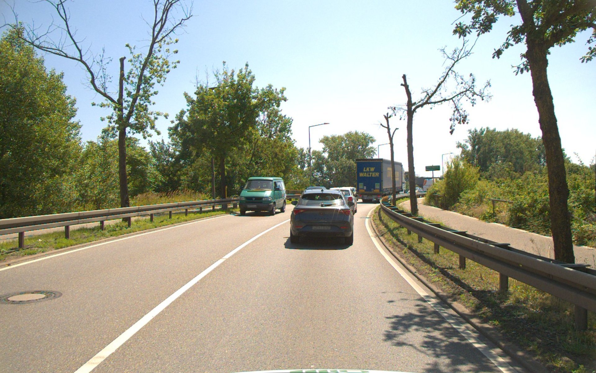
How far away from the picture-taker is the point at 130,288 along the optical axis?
743 centimetres

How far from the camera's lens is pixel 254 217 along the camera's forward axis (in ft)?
81.4

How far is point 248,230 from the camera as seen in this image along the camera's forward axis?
17880 mm

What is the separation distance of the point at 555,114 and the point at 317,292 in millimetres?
4068

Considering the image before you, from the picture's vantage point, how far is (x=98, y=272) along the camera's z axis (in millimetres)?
8778

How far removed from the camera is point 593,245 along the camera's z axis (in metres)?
11.0

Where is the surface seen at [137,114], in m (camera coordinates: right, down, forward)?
(-6.11, -2.44, 18.52)

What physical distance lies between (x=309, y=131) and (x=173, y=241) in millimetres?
48536

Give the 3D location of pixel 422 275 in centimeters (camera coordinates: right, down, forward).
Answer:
(206, 151, 867)

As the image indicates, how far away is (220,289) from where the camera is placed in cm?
749

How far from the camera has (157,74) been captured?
1905cm

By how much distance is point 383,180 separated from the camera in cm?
4744

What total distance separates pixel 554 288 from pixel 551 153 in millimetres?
2439

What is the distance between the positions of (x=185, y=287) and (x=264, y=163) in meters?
48.9

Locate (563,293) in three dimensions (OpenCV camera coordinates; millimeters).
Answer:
(2460, 986, 4721)

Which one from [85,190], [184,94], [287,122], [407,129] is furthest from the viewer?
[287,122]

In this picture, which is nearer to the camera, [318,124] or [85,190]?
[85,190]

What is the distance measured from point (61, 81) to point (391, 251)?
1589 centimetres

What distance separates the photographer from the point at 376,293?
7388 mm

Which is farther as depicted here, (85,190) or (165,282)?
(85,190)

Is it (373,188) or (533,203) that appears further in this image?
(373,188)

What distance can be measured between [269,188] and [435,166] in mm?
13580

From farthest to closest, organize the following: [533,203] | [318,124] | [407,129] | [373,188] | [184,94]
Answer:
1. [318,124]
2. [373,188]
3. [184,94]
4. [407,129]
5. [533,203]
